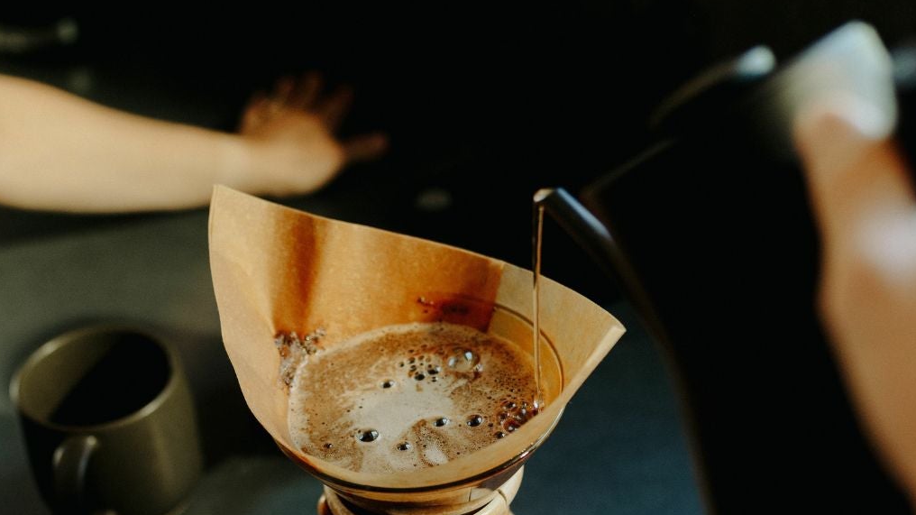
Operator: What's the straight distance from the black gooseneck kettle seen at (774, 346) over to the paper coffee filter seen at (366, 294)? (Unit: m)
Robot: ~0.236 metres
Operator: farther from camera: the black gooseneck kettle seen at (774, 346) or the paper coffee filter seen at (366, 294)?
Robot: The paper coffee filter is the more distant one.
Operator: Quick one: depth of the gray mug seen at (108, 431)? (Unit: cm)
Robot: It's roughly 69.7 centimetres from the lens.
